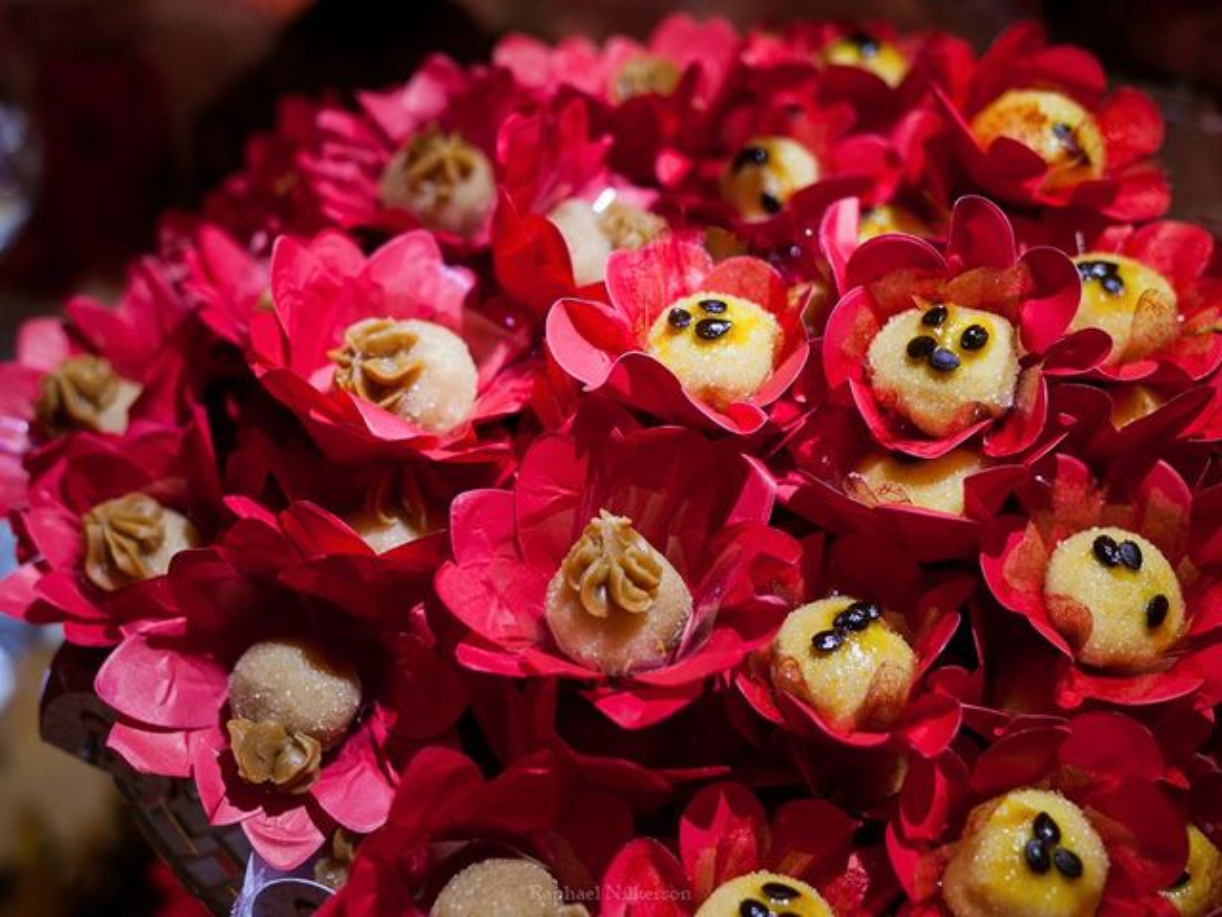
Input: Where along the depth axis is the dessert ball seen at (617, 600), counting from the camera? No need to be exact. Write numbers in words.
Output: Thirty-nine centimetres.
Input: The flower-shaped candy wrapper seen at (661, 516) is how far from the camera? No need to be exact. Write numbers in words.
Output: Forty-one centimetres.
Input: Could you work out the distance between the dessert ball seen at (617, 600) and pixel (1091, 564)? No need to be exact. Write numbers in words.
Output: Nine centimetres.
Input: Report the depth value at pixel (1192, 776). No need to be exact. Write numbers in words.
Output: Forty centimetres.
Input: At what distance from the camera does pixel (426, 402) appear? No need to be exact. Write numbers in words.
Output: Forty-three centimetres.
